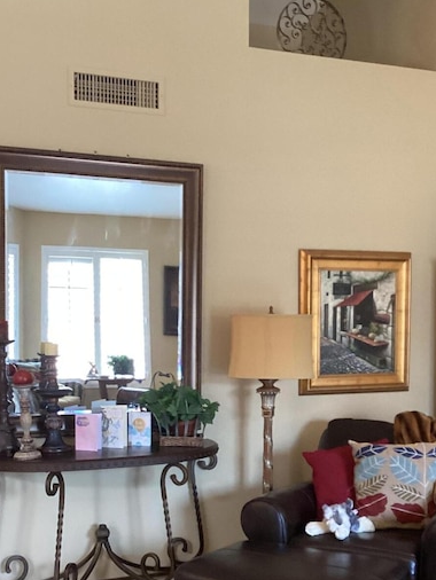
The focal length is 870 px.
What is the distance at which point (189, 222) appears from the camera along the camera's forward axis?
4.28m

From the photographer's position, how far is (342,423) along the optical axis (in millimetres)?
4270

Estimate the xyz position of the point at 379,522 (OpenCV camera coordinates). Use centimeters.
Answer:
(71, 102, 371)

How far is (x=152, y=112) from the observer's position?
426cm

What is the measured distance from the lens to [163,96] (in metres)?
4.28

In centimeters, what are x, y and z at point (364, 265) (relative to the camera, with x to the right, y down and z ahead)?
(79, -13, 464)

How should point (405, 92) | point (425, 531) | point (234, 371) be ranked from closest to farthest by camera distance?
point (425, 531) → point (234, 371) → point (405, 92)

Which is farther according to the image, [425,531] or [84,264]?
[84,264]

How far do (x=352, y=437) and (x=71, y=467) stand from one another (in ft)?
4.53

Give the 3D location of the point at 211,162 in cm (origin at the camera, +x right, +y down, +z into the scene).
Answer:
(-3, -63, 437)

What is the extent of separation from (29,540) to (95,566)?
36 centimetres

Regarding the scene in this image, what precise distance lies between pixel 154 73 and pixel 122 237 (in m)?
0.80

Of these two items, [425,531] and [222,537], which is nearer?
[425,531]

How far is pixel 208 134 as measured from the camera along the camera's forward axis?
4367 mm

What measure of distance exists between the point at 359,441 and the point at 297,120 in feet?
5.51

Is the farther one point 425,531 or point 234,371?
point 234,371

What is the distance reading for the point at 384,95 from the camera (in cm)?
472

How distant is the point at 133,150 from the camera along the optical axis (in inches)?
167

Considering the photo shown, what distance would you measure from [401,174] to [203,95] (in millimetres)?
1180

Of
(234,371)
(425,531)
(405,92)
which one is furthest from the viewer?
(405,92)

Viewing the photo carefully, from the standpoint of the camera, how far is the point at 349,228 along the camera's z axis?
4634 mm

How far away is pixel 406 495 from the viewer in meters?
3.71

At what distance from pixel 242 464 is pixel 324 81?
204 cm
